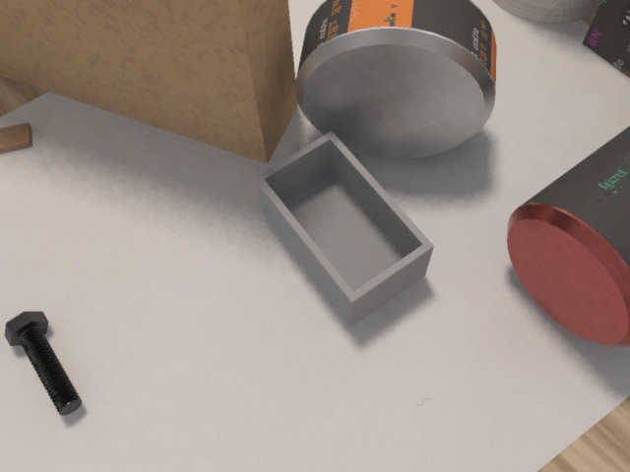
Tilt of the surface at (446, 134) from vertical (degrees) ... 0
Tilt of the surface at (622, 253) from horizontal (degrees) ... 16
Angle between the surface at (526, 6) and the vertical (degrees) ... 0
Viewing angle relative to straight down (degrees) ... 27
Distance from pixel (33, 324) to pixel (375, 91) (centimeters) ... 17.3
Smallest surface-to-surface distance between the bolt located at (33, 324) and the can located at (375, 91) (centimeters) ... 14.3
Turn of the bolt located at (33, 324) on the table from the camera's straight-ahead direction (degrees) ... 32
